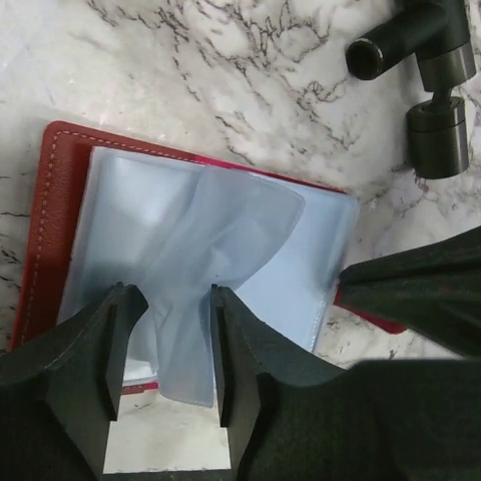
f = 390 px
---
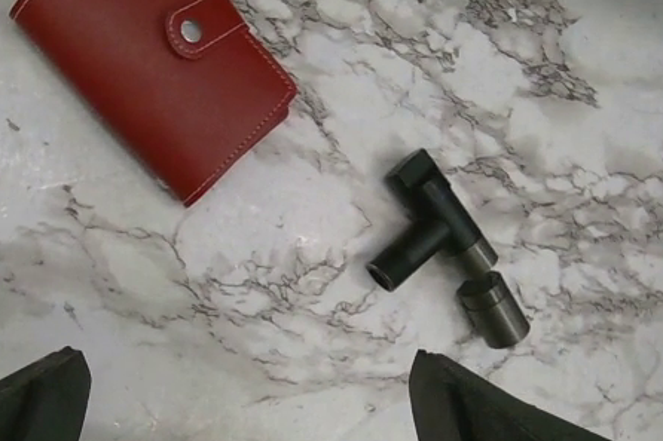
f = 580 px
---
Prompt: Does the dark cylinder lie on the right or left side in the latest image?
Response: Right.

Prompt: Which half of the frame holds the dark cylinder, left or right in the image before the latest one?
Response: Right.

